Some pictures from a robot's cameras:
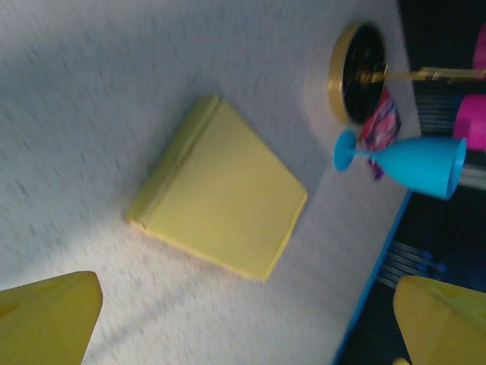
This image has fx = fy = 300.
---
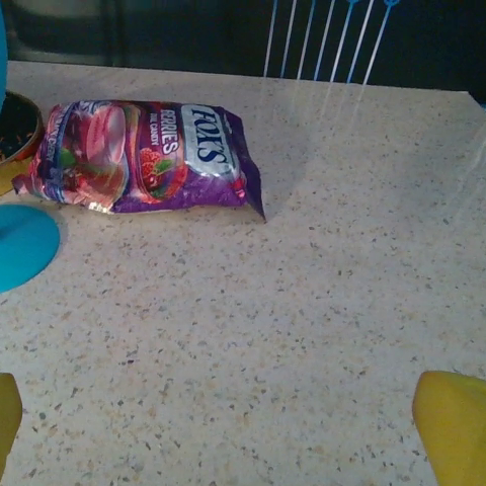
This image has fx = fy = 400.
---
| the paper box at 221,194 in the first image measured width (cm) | 13.5 |
